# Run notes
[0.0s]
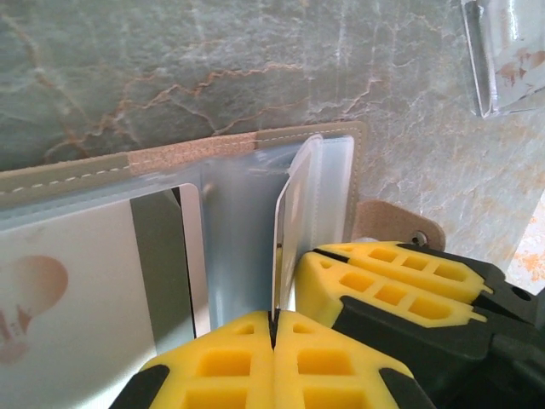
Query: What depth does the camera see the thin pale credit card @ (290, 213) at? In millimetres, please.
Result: 122 millimetres
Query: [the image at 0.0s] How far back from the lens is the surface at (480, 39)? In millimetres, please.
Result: 188 millimetres
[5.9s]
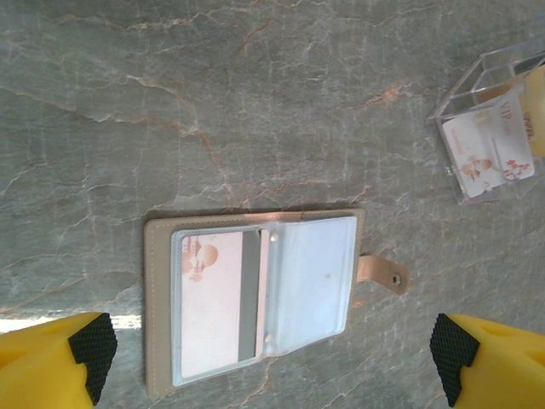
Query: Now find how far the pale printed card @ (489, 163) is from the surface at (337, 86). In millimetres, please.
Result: 168 millimetres
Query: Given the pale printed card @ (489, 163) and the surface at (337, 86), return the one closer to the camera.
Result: the surface at (337, 86)
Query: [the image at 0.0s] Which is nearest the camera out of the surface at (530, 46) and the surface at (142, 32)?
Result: the surface at (142, 32)
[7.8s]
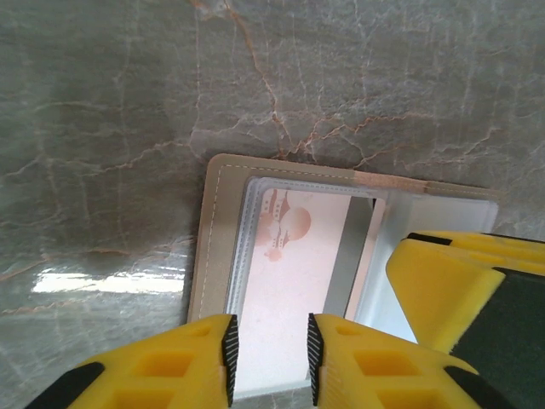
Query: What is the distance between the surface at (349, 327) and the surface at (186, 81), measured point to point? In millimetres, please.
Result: 84 millimetres
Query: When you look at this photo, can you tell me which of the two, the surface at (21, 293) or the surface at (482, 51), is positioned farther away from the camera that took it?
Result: the surface at (482, 51)
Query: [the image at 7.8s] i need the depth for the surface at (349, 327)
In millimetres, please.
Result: 80 millimetres
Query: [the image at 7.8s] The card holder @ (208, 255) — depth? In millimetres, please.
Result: 123 millimetres
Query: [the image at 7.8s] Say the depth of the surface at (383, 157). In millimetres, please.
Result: 142 millimetres
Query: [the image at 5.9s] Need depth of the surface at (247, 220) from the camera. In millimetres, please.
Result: 203 millimetres
